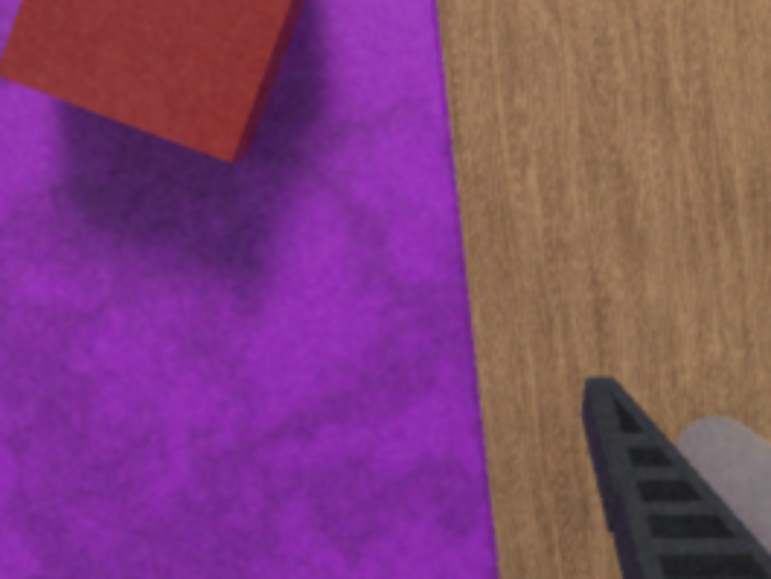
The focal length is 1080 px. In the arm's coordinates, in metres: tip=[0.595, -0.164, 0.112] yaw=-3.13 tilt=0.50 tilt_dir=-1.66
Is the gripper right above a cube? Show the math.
Cube: at (161, 4)
Going straight down, the gripper lands at: (268, 276)
Gap right in the image ≈ -0.021 m
Gap up in the image ≈ 0.068 m
Image right, in the arm's axes = (cos(yaw), sin(yaw)) = (cos(-3.13), sin(-3.13)) = (-1.000, -0.012)
Image up, in the arm's axes = (-sin(yaw), cos(yaw)) = (0.012, -1.000)
Move = gap right × image right + gap up × image up = -0.021 × (-1.000, -0.012) + 0.068 × (0.012, -1.000) = (0.022, -0.068) m
Target = tip + move = (0.595, -0.164) + (0.022, -0.068) = (0.617, -0.232) m
Length of the move = √(0.022² + (-0.068)²) = 0.071 m
Lined up (within 0.02 m)? 0.071 ≥ 0.02, so no
